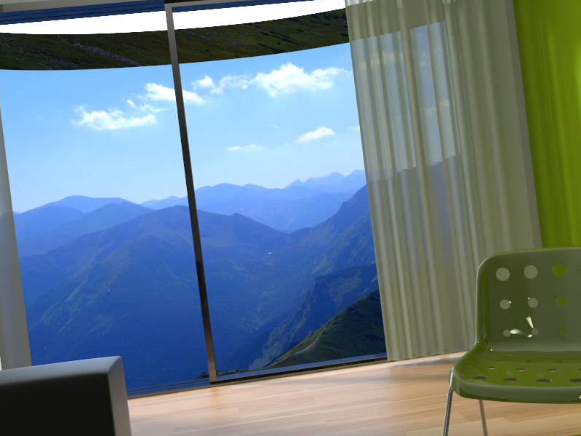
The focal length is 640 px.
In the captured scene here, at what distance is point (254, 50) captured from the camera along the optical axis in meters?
10.3

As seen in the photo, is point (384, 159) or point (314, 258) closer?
point (384, 159)

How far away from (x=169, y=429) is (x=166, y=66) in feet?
25.8

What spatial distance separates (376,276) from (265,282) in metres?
1.75

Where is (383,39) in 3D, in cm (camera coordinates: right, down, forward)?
(58, -112, 406)

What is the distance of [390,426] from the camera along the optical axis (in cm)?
285

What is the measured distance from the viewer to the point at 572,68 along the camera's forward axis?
3664 mm

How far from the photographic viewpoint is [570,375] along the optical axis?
1.87 m

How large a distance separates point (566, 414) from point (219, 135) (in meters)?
8.13

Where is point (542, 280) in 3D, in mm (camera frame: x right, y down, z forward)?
(867, 215, 2218)

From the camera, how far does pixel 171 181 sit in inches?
398

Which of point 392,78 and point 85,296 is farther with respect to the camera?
point 85,296

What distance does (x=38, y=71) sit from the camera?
31.5ft

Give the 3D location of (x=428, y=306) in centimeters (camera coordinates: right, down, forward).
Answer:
(87, 56, 404)

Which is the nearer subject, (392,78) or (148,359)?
(392,78)

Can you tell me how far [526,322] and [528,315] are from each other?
24 mm

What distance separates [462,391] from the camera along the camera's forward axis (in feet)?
6.25

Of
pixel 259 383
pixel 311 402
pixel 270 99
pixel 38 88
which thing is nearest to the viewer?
pixel 311 402

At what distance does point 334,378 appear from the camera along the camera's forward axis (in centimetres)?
384

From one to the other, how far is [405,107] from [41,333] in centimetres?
723

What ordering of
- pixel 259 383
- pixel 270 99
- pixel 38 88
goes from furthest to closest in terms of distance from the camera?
pixel 270 99 > pixel 38 88 > pixel 259 383

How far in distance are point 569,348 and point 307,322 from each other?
825 centimetres

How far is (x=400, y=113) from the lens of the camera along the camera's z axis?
402 centimetres
